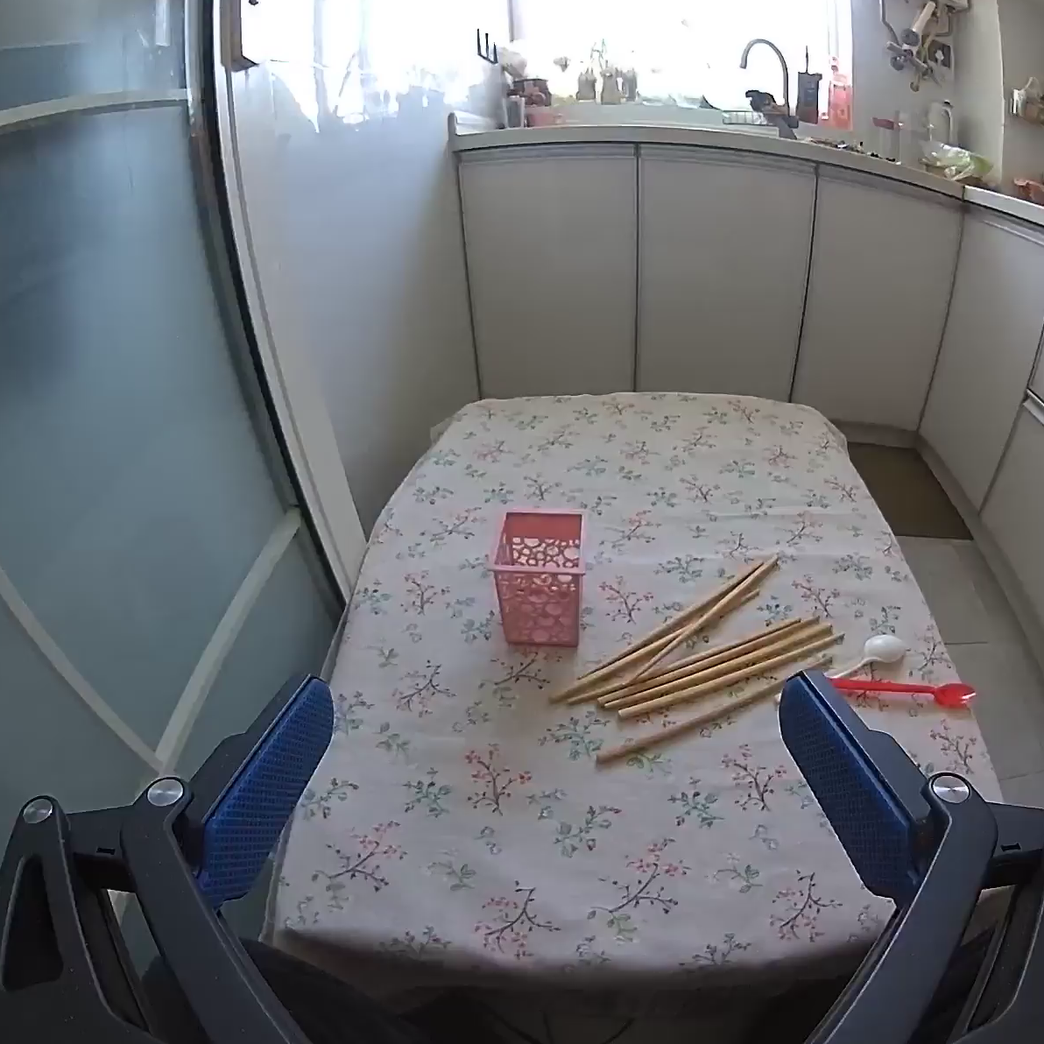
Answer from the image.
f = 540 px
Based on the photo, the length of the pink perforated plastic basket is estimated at 11.9 centimetres.
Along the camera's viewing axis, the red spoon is 38.9 centimetres out.
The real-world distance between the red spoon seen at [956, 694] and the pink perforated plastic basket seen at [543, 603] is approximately 40.4 centimetres.
